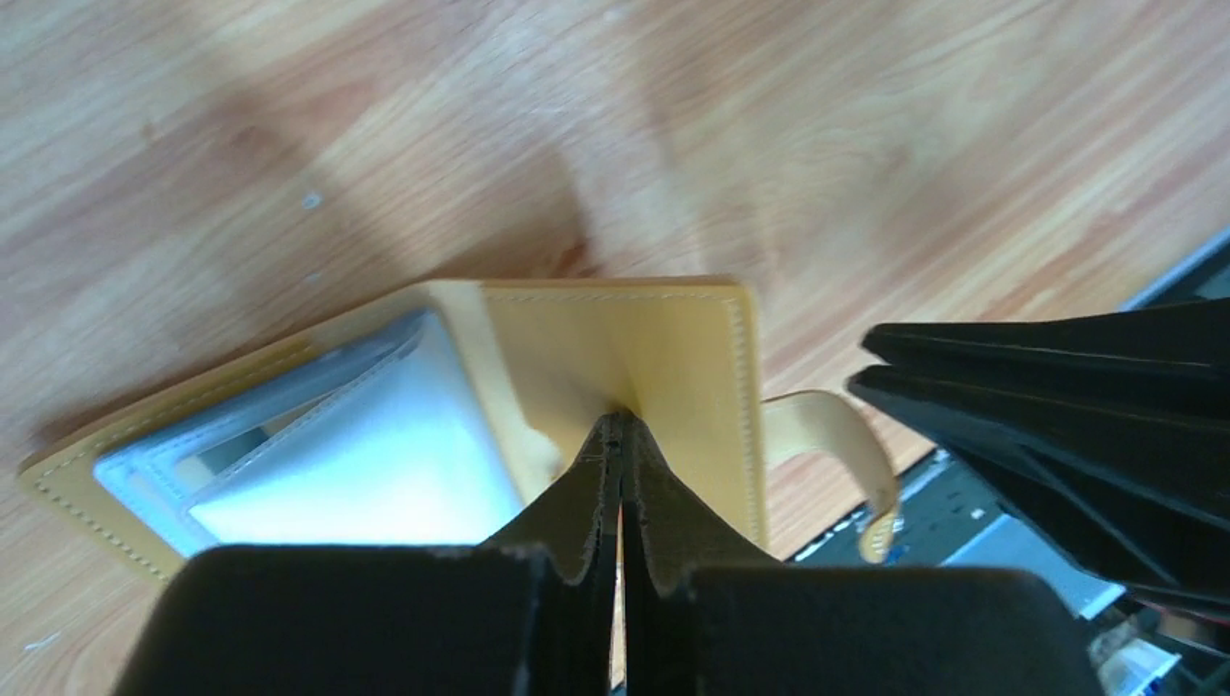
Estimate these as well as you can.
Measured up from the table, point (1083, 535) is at 94 mm.
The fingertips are 33 mm off the table.
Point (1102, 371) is 85 mm above the table.
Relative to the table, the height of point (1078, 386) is 82 mm.
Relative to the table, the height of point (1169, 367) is 94 mm.
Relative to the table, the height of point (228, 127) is 0 mm.
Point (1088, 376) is 83 mm above the table.
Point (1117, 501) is 98 mm above the table.
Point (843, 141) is 0 mm above the table.
